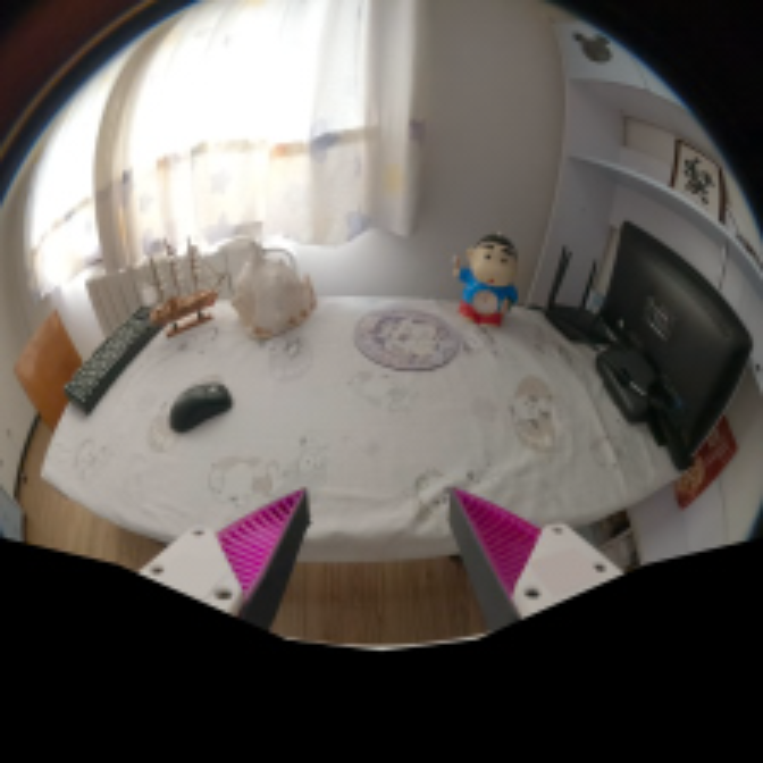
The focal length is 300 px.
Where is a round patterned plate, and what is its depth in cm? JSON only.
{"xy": [407, 338], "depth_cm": 63.0}
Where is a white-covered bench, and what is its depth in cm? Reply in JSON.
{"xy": [376, 427], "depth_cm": 46.1}
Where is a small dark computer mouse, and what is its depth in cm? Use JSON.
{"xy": [202, 407], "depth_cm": 42.6}
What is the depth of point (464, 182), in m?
0.71
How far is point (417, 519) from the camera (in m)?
0.36
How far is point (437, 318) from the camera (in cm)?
70.3
